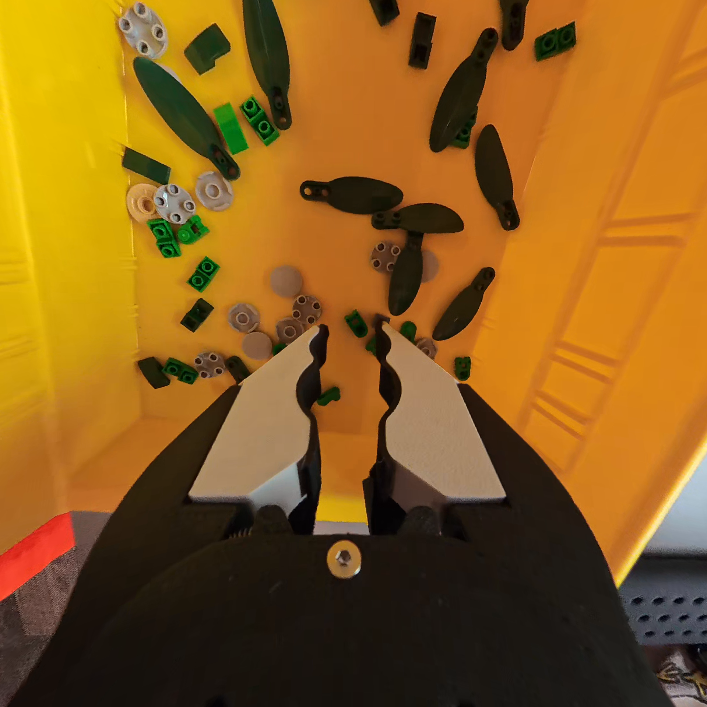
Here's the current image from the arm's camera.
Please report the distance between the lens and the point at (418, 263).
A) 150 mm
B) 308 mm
A
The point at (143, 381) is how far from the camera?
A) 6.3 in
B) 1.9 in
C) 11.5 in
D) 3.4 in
A
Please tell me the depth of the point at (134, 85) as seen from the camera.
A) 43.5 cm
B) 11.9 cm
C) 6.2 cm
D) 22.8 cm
B
